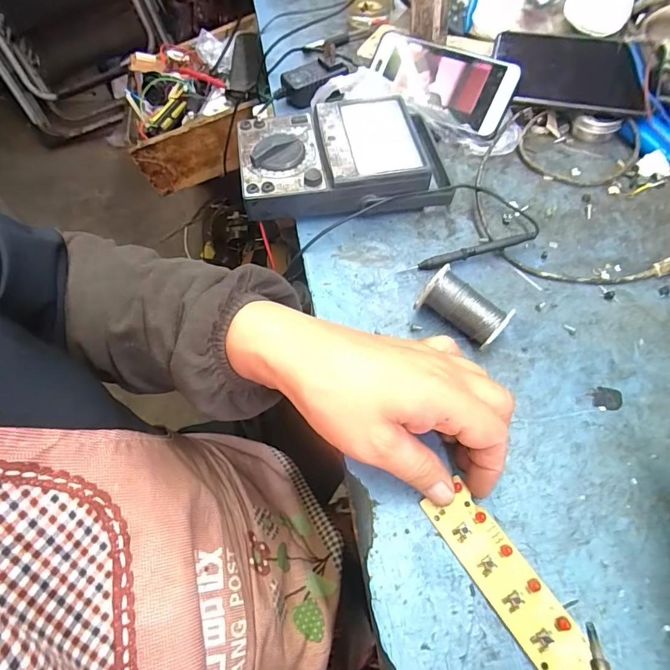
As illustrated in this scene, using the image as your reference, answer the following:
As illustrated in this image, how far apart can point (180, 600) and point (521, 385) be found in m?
0.252

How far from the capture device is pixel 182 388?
259 mm

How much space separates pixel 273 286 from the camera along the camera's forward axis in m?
0.294

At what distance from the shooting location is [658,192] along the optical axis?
0.408m

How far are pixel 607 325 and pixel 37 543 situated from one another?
0.383 m

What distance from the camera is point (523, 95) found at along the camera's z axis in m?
0.441

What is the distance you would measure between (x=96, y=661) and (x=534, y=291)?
362 mm

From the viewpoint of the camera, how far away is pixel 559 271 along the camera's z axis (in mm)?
366

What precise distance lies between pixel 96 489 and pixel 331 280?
231mm

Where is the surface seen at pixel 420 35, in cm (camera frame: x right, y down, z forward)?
(9.2, -32.4, 46.6)

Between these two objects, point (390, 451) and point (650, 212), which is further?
point (650, 212)

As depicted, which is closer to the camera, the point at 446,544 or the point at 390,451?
the point at 390,451

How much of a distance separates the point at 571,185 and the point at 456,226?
129mm

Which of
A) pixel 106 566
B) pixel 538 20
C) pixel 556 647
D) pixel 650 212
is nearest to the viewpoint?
pixel 106 566

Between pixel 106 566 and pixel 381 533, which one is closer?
pixel 106 566

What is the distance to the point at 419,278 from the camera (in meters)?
0.367

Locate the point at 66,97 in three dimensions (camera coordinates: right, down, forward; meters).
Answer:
(-1.136, -1.006, 1.827)

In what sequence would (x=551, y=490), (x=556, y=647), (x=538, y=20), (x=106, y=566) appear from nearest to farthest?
(x=106, y=566)
(x=556, y=647)
(x=551, y=490)
(x=538, y=20)

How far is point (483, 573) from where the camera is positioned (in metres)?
0.249

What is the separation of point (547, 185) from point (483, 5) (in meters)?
0.238

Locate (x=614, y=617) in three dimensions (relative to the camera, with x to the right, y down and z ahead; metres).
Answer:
(0.156, 0.158, 0.240)

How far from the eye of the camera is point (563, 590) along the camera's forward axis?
247 millimetres

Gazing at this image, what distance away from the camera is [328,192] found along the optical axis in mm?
375
